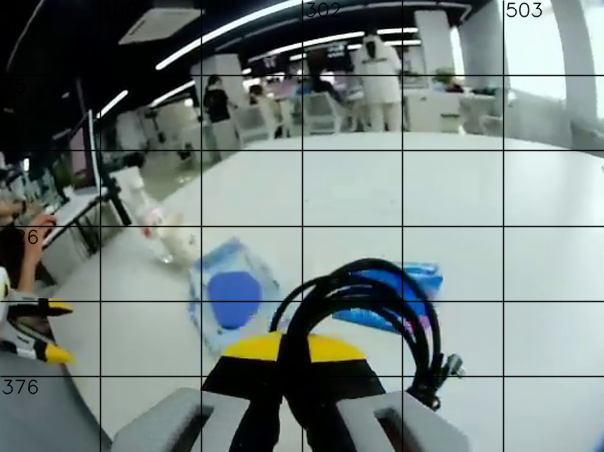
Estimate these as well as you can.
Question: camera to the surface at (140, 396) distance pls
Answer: ~19.5 cm

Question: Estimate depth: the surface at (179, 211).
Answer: ~63.9 cm

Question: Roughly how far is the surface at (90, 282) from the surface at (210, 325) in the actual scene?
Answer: ~40.0 cm

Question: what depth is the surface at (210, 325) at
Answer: ~28.6 cm

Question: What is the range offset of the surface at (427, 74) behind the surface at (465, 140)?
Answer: ~325.5 cm

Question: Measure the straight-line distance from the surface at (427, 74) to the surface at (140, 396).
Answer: ~587.0 cm

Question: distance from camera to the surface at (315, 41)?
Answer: ~378.5 cm

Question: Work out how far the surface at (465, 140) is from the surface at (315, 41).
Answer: ~450.7 cm

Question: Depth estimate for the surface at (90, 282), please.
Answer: ~41.0 cm

